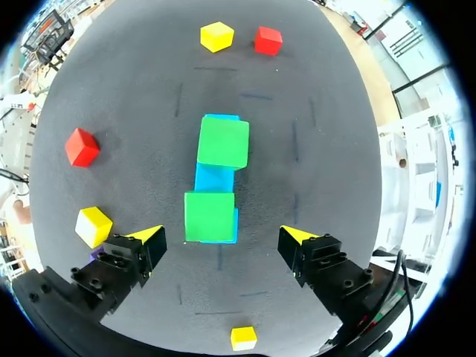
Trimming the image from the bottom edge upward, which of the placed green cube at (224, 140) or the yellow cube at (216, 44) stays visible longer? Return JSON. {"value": "the yellow cube"}
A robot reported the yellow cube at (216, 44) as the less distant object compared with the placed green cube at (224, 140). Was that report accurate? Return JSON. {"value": "no"}
